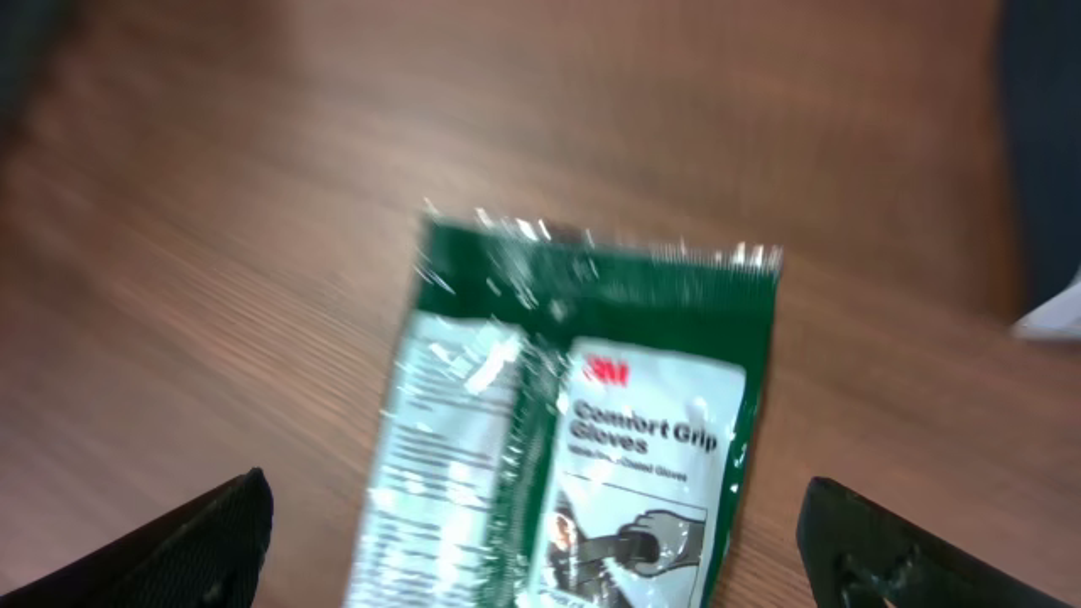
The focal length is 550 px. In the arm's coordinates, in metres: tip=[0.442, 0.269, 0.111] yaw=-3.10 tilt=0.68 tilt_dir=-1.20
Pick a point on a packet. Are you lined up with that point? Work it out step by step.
Packet: pixel (576, 390)
Where the gripper would land if lowered straight down: (607, 462)
Gap right in the image ≈ -0.011 m
Gap up in the image ≈ 0.024 m
Image right, in the arm's axes = (cos(yaw), sin(yaw)) = (cos(-3.10), sin(-3.10)) = (-0.999, -0.042)
Image up, in the arm's axes = (-sin(yaw), cos(yaw)) = (0.042, -0.999)
Move = gap right × image right + gap up × image up = -0.011 × (-0.999, -0.042) + 0.024 × (0.042, -0.999) = (0.012, -0.024) m
Target = tip + move = (0.442, 0.269) + (0.012, -0.024) = (0.454, 0.245) m
Length of the move = √(0.012² + (-0.024)²) = 0.027 m
Lined up (within 0.02 m)? 0.027 ≥ 0.02, so no
